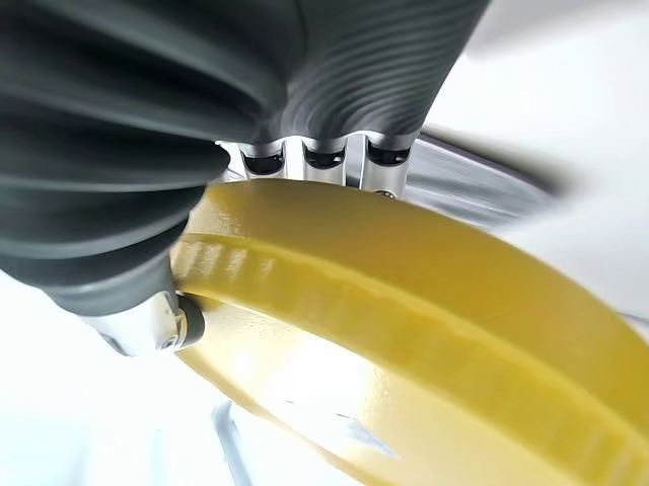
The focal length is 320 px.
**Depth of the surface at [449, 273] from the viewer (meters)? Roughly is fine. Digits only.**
0.08

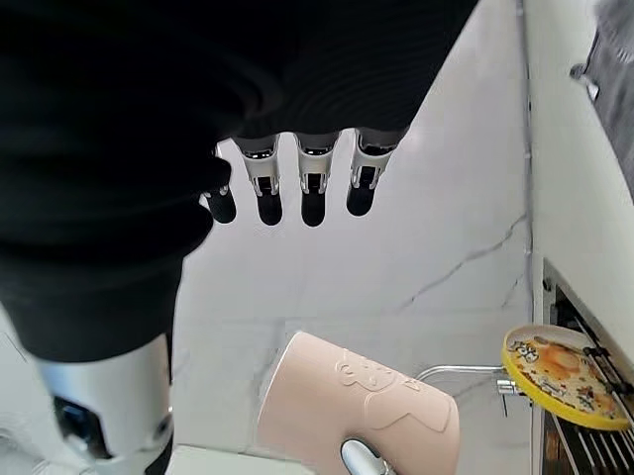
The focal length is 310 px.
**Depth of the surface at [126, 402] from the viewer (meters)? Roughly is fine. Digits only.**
0.08

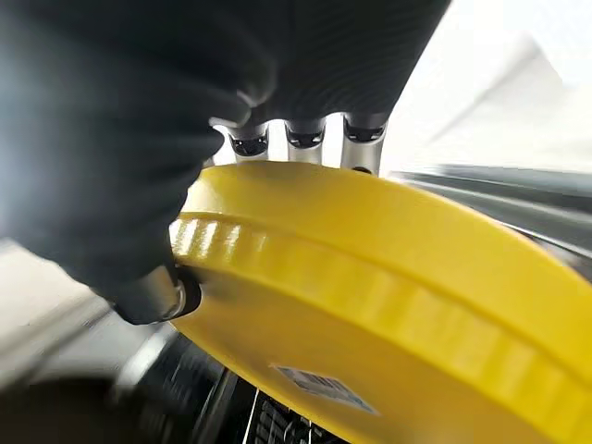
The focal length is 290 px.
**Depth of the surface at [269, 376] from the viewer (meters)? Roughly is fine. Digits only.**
0.17

